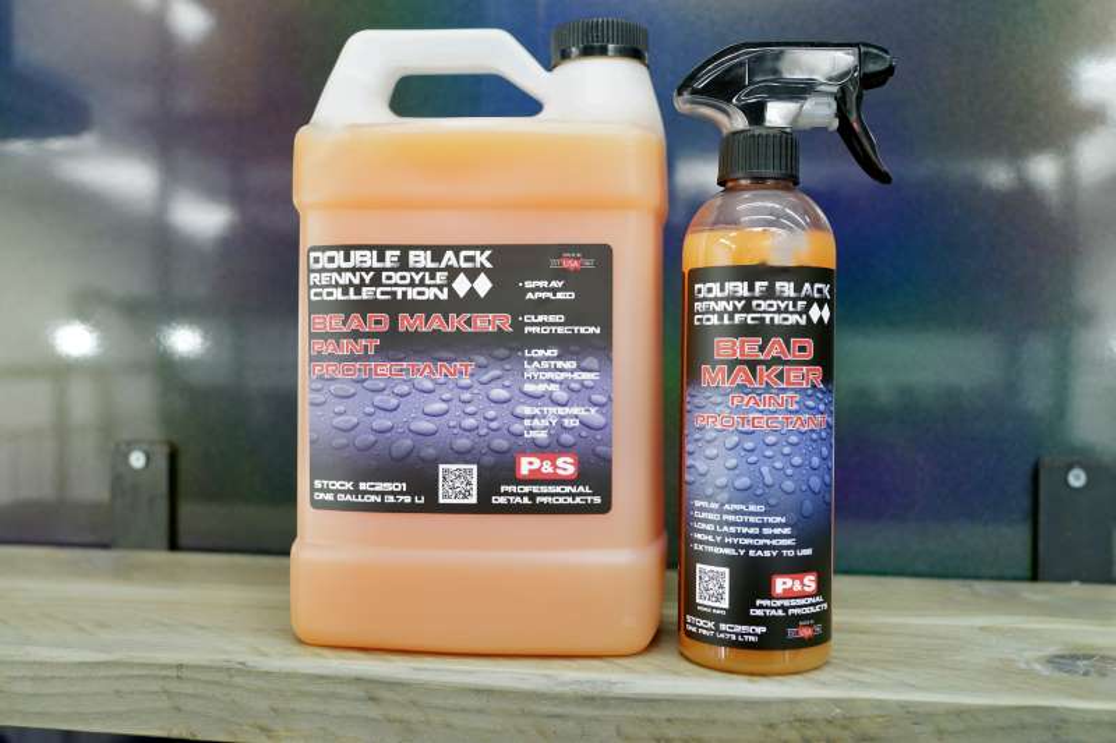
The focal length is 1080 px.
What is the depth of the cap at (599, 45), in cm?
49.1
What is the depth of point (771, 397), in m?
0.410
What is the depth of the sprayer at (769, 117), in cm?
44.2
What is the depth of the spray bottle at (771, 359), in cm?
44.2
